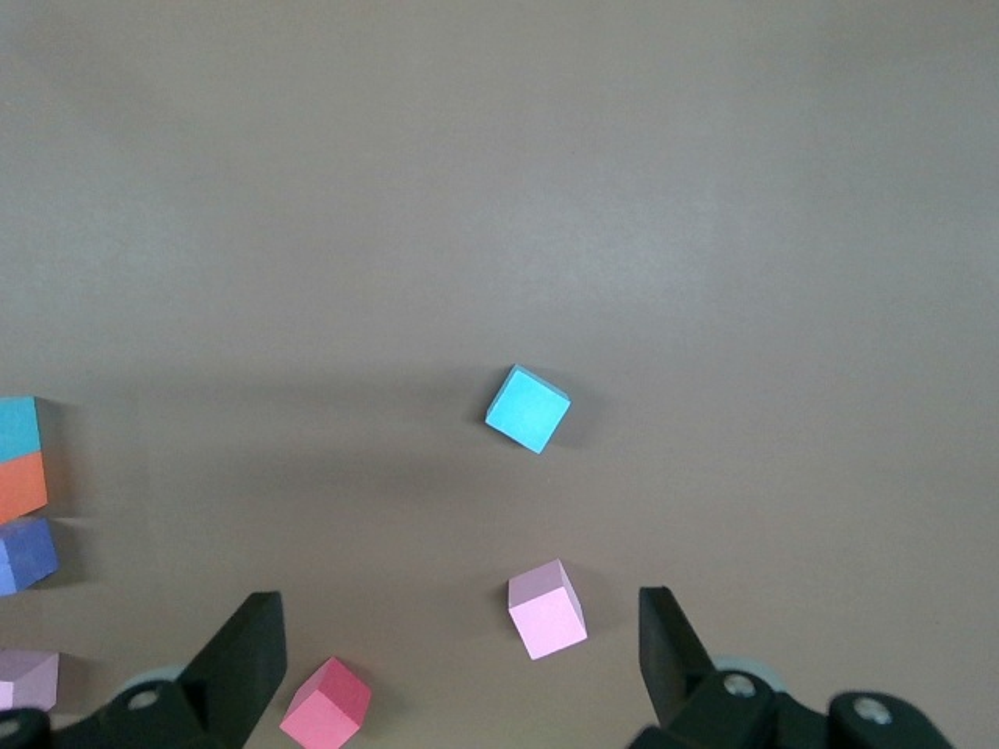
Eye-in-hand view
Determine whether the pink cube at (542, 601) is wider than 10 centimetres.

no

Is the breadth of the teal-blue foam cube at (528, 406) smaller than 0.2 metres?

yes

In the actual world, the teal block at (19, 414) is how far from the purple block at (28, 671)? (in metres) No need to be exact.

Somewhere around 0.27 metres.

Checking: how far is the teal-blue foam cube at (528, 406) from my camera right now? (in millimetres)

Looks like 569 millimetres.

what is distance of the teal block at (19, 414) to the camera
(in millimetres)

Approximately 608 millimetres.

